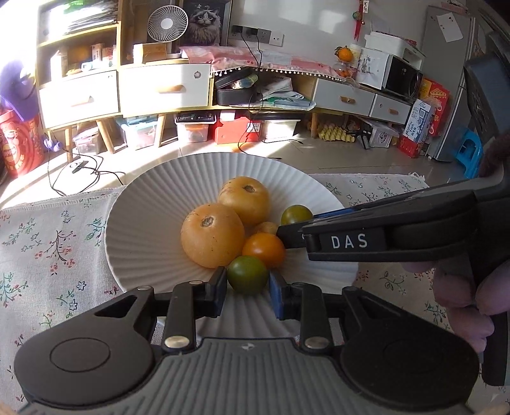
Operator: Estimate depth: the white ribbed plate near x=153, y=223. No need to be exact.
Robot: Roughly 19 cm.
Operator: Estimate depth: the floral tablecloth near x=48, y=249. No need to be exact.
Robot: Roughly 17 cm.
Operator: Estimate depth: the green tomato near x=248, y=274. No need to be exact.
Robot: Roughly 14 cm.
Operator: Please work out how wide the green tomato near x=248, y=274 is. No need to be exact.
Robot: Roughly 3 cm.
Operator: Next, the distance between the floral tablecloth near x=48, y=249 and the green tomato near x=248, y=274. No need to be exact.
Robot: Roughly 19 cm.
